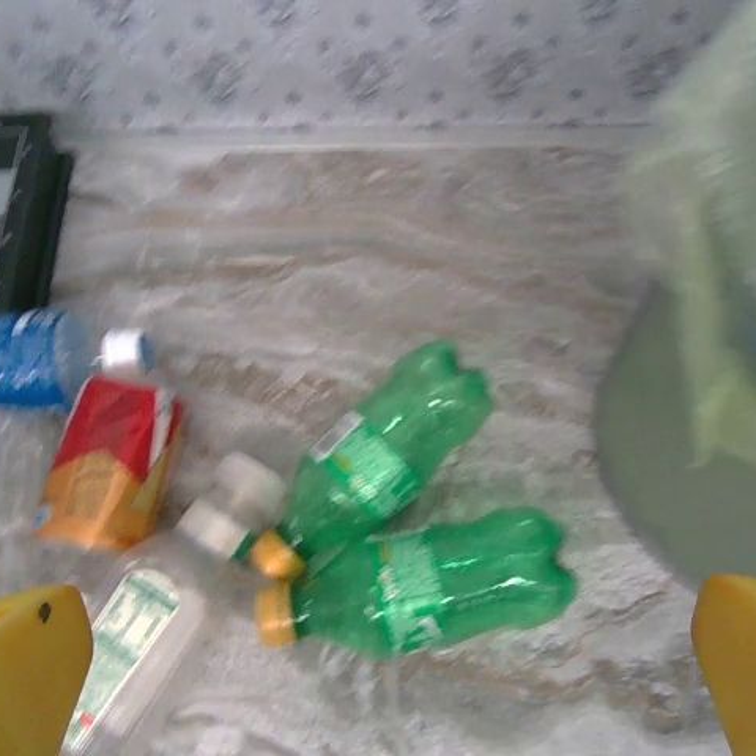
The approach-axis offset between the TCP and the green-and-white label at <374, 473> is 20.0 centimeters.
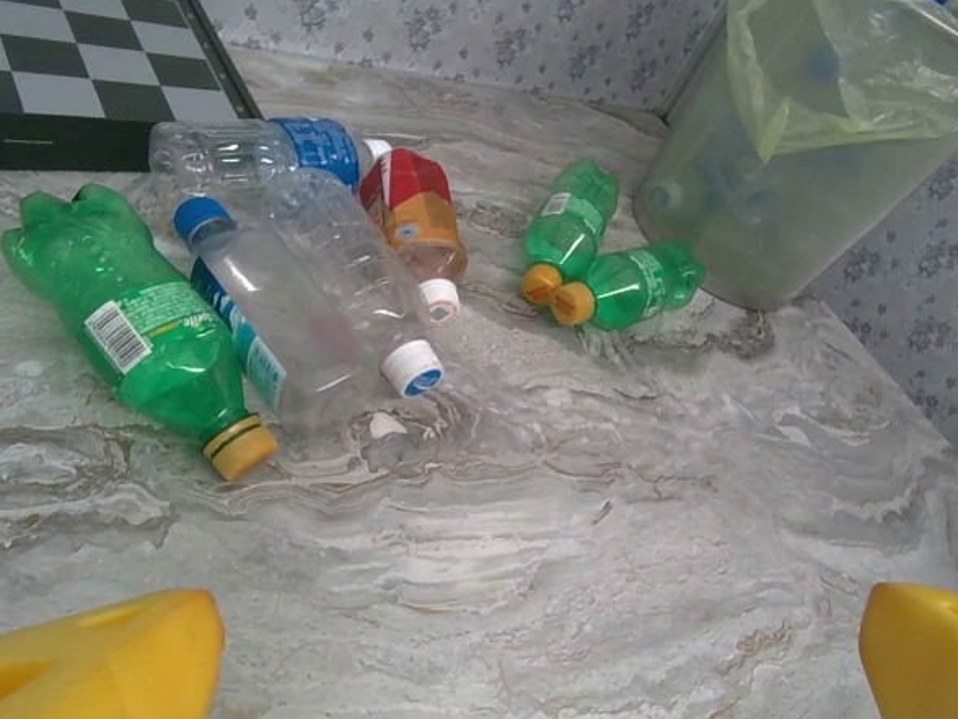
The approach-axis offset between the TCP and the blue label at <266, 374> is 22.3 centimeters.
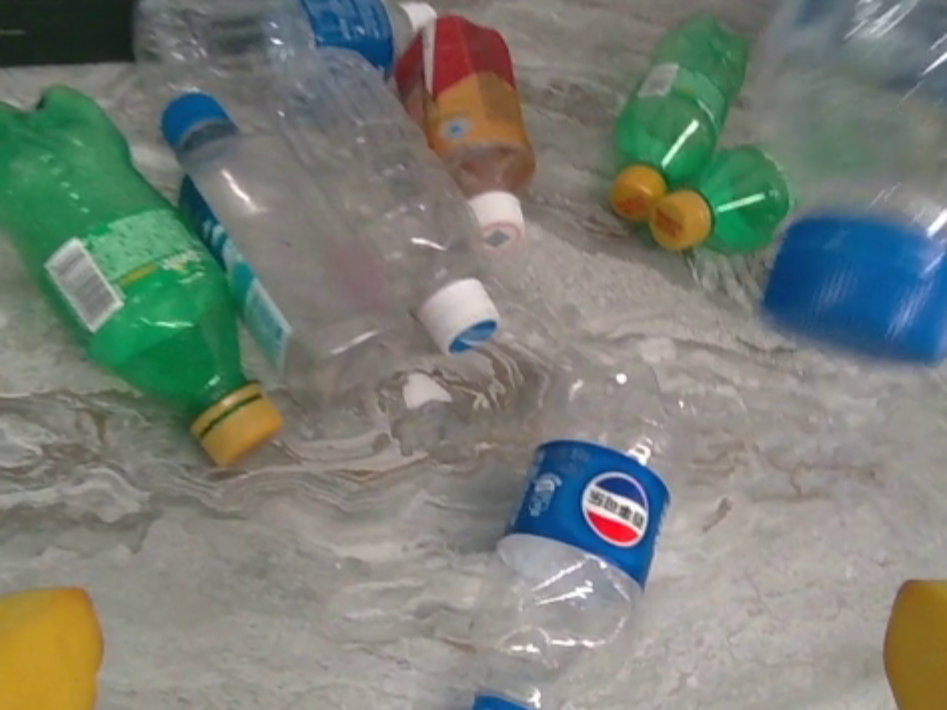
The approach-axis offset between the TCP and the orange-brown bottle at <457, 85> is 34.5 centimeters.
